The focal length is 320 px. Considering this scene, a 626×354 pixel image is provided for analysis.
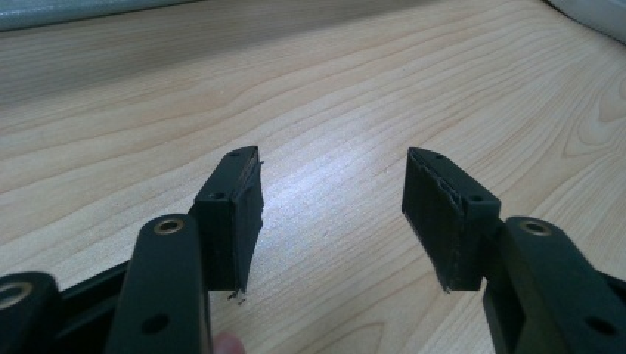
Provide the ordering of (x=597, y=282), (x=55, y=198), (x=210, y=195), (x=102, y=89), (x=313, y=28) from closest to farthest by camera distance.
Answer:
(x=597, y=282)
(x=210, y=195)
(x=55, y=198)
(x=102, y=89)
(x=313, y=28)

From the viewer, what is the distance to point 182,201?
13.0 cm

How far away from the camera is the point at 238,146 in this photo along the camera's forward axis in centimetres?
15.0

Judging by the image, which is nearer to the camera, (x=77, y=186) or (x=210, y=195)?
(x=210, y=195)

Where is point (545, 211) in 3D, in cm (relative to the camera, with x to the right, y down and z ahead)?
(13.3, 2.0, 18.2)

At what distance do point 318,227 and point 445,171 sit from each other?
66 mm

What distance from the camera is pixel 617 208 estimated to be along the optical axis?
20.0cm

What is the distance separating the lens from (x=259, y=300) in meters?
0.120

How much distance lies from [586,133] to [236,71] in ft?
0.821

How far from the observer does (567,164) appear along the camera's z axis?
209 millimetres

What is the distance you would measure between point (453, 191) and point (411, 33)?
194mm

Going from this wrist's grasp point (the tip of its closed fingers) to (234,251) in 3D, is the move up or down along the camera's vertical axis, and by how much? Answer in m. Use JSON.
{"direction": "down", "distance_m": 0.023}

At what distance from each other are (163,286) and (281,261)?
0.243 feet

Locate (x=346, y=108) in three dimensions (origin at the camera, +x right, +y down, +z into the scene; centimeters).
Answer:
(1.9, -3.9, 18.0)

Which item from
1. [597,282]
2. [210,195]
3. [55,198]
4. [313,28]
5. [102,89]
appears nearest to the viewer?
[597,282]

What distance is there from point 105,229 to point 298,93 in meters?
0.111

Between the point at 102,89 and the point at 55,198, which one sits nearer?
the point at 55,198

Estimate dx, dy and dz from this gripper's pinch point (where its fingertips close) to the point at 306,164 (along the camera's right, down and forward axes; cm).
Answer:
(-0.8, -0.1, 4.7)

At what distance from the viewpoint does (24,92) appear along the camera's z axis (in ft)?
0.441

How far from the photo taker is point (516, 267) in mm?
63

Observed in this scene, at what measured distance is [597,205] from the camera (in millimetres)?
196

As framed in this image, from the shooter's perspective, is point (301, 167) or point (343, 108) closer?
point (301, 167)

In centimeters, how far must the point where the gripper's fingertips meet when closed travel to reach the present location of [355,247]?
5.0

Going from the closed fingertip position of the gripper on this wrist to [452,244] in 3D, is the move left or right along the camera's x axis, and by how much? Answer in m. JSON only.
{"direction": "right", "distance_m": 0.030}

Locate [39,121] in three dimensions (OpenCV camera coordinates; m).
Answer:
(-0.112, -0.023, 0.130)

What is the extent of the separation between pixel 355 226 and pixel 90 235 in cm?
10.4

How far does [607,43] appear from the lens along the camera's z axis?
1.055 feet
